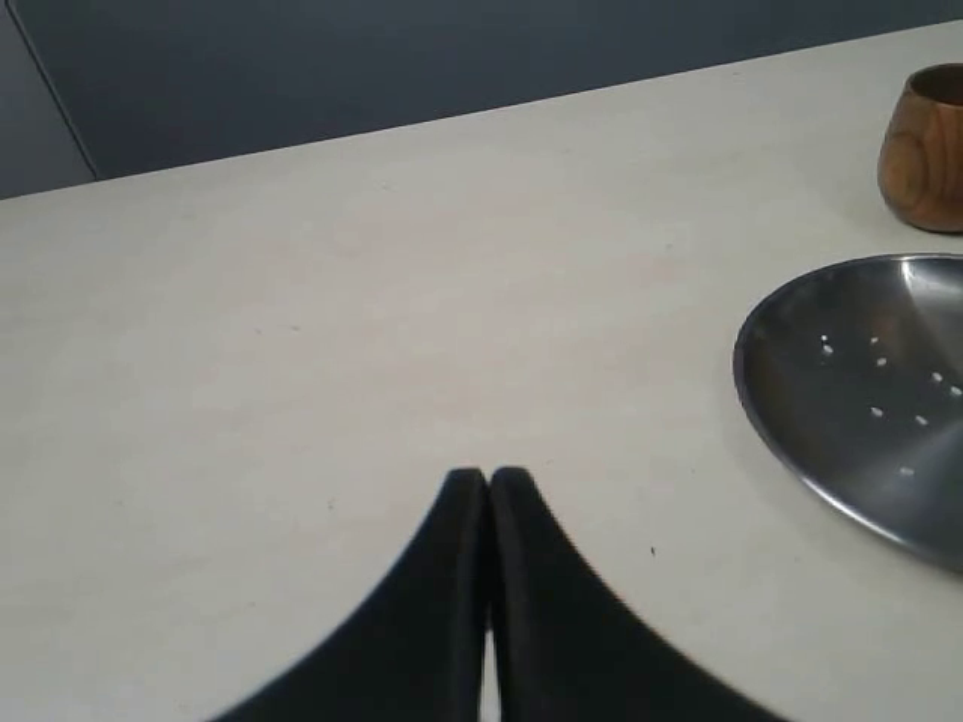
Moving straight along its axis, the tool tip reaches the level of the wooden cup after 0.303 m.
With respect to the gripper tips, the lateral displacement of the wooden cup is 0.233 m right.
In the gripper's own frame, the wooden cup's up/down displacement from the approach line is 0.017 m up.
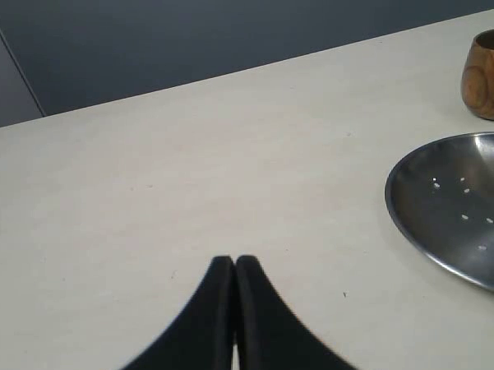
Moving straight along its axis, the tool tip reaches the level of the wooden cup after 0.312 m.
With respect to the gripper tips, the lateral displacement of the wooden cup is 0.243 m right.
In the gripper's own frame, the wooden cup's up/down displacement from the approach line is 0.028 m up.
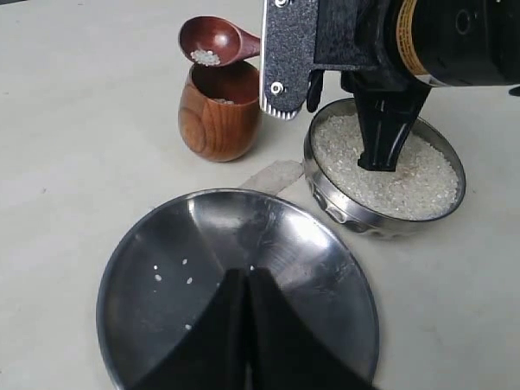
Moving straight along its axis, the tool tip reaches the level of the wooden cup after 0.248 m.
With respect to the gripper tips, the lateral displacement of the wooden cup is 0.022 m left.
